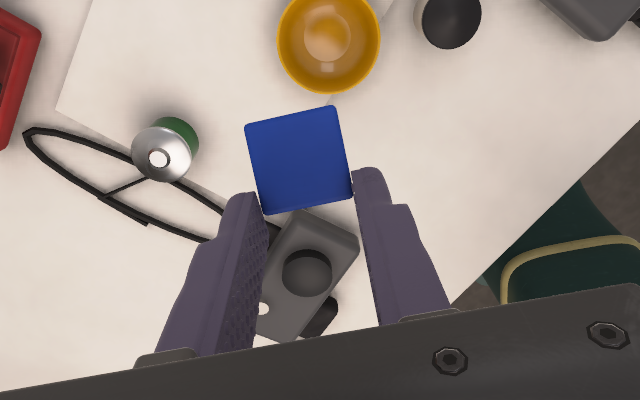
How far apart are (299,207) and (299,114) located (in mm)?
33

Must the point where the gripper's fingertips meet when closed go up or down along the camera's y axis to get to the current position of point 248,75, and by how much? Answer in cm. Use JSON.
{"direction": "up", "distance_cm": 15.0}

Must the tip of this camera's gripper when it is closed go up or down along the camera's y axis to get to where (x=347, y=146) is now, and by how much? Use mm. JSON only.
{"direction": "up", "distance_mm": 72}

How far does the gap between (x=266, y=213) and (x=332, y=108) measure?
44mm

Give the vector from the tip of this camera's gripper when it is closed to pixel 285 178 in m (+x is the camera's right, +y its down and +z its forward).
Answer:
(-0.008, -0.009, -0.004)

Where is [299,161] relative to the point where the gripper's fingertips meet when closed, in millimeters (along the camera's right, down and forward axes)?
(-3, -15, -5)

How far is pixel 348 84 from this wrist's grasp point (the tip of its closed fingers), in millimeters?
342

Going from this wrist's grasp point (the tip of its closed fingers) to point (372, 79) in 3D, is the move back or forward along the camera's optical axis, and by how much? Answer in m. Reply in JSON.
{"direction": "forward", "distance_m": 0.357}

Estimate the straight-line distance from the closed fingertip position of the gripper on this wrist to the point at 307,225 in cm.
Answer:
40.8

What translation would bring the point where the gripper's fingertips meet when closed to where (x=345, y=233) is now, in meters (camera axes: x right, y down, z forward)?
(0.040, 0.046, 0.438)

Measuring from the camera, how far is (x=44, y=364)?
73.3cm

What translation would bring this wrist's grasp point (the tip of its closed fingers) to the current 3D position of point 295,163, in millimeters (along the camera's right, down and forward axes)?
(-4, -14, -5)

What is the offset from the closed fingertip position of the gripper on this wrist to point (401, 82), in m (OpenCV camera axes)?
(0.104, -0.145, 0.359)

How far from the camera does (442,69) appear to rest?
1.657 feet

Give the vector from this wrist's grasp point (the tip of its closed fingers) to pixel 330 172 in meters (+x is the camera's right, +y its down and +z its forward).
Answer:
(0.008, -0.011, -0.005)

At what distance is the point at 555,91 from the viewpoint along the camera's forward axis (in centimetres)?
52.0

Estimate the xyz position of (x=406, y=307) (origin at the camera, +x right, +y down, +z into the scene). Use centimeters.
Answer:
(1.7, 2.1, 8.3)

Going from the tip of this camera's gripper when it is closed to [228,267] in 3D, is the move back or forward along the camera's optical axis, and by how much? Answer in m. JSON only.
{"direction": "back", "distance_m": 0.042}

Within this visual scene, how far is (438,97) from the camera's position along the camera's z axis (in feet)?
1.710

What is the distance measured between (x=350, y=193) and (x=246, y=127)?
1.72 inches
